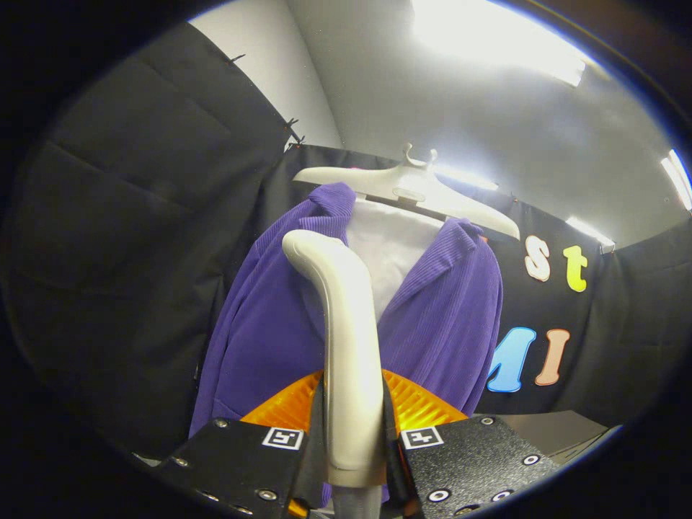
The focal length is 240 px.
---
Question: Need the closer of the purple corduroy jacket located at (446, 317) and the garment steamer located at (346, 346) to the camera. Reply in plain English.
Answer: Of the purple corduroy jacket located at (446, 317) and the garment steamer located at (346, 346), nearest the camera position is the garment steamer.

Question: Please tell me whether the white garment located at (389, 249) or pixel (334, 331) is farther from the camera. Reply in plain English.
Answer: In this photo, of the white garment located at (389, 249) and pixel (334, 331), the more distant one is the white garment located at (389, 249).

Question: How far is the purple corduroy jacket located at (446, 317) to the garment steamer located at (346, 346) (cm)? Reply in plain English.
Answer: The direct distance between the purple corduroy jacket located at (446, 317) and the garment steamer located at (346, 346) works out to 17.5 cm.

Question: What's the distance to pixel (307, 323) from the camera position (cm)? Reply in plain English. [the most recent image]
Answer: Looking through the camera, pixel (307, 323) is about 24.9 cm away.

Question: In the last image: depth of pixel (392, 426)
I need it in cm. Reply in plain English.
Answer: The depth of pixel (392, 426) is 7.2 cm.

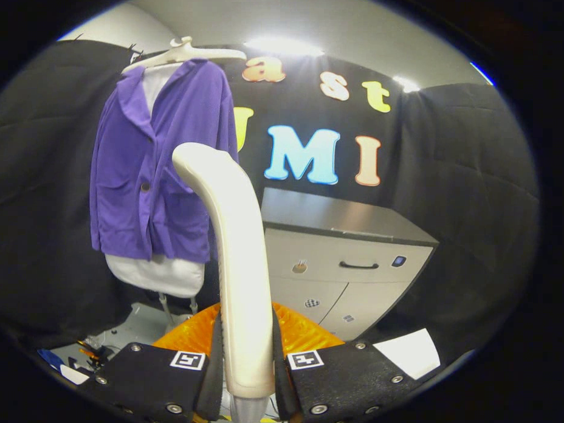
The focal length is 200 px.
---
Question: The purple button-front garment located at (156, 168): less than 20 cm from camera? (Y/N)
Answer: N.

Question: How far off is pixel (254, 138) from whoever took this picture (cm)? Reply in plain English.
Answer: From where the picture was taken, pixel (254, 138) is about 87.0 cm away.

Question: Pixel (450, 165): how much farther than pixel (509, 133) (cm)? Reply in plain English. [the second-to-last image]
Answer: The distance from the camera to pixel (450, 165) exceeds that to pixel (509, 133) by 101.9 cm.

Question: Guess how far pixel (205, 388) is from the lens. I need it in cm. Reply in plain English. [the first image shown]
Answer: The z-distance from the camera to pixel (205, 388) is 24.5 cm.

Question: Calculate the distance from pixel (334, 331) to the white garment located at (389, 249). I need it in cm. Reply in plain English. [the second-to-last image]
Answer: The distance from pixel (334, 331) to the white garment located at (389, 249) is 20.0 cm.

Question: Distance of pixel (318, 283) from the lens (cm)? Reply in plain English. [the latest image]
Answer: The distance from the camera to pixel (318, 283) is 46.8 cm.

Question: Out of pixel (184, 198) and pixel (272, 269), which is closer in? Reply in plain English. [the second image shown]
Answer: Between pixel (184, 198) and pixel (272, 269), the one closer to the camera is pixel (184, 198).

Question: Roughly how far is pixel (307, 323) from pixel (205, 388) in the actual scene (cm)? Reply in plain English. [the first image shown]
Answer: A straight line from pixel (307, 323) to pixel (205, 388) would be 20.8 cm long.

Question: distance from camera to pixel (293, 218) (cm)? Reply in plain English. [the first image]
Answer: From where the picture was taken, pixel (293, 218) is about 30.6 cm away.

